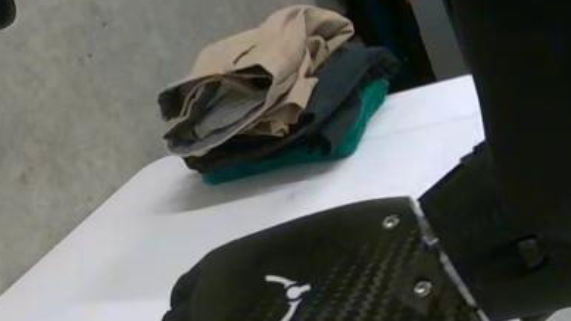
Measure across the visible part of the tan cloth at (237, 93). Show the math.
Real size ≈ 22.4 cm
Edges: (171, 127), (345, 41)
Size in the image = √((345 − 171)² + (127 − 41)²) = 194 px
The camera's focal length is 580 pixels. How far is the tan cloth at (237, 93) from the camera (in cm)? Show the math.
Depth = focal length × real size / size in the image = 580 × 22.4 / 194 = 67.0 cm
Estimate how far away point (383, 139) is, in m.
0.63
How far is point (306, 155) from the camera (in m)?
0.65
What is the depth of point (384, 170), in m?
0.56
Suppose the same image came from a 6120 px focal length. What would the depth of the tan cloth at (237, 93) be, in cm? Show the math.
Depth = focal length × real size / size in the image = 6120 × 22.4 / 194 = 706.6 cm
